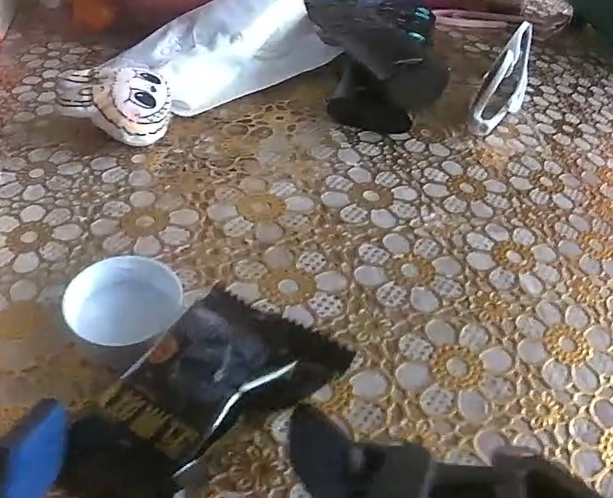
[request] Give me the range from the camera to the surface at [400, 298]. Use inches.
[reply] 8.8 in.
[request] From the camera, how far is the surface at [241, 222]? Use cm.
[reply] Around 24.6 cm.
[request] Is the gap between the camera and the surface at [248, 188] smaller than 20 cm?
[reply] no
